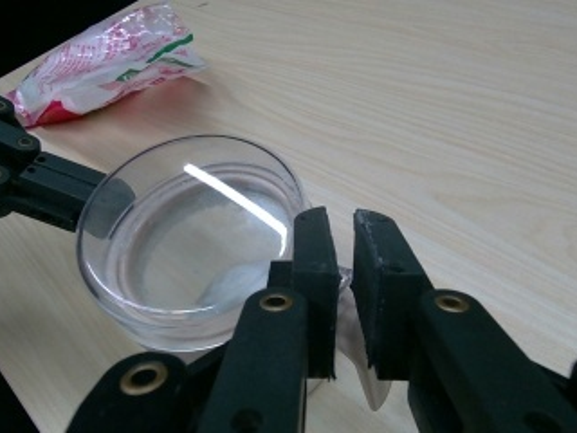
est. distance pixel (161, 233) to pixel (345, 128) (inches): 8
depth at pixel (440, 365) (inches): 2
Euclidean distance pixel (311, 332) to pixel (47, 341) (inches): 9
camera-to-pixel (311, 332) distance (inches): 3
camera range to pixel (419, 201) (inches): 10
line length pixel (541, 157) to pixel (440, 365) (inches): 10
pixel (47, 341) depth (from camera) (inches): 9
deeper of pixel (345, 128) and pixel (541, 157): pixel (345, 128)
